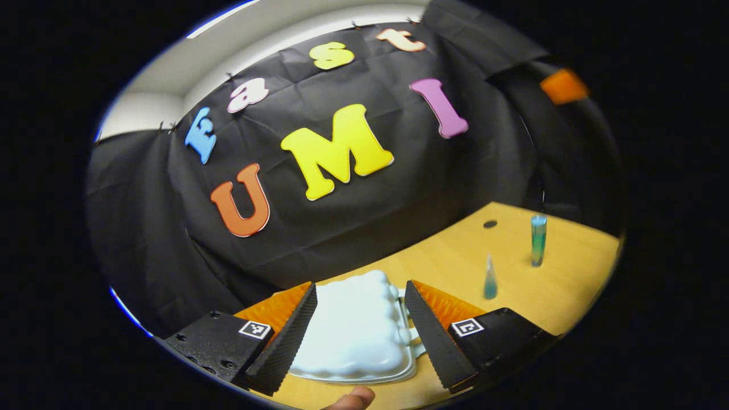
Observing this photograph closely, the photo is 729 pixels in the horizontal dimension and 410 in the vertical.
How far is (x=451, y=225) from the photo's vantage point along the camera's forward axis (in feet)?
2.194

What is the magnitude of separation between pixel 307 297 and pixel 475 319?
0.111 metres

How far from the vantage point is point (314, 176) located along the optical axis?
60.7 cm

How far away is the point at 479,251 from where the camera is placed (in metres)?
0.459

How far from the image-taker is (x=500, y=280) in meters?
0.313

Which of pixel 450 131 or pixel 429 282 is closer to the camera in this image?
pixel 429 282

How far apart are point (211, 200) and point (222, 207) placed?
0.090 m

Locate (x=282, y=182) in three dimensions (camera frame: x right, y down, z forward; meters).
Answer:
(-0.297, -0.109, 0.614)

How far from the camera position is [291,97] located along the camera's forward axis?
0.556 m

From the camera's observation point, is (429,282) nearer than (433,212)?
Yes

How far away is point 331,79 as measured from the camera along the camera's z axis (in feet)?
1.787

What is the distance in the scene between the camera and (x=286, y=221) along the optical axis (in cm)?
64.1

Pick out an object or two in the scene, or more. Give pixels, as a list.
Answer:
- smaller cone-topped bottle [490, 279]
- wooden table [564, 285]
- tall blue-green bottle [538, 239]
- small white suitcase [356, 330]

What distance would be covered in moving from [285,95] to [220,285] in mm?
1048

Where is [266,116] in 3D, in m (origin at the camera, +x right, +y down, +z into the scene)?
(-0.387, -0.420, 0.567)

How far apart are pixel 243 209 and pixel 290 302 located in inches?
27.35

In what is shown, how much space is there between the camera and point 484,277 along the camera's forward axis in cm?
35.6
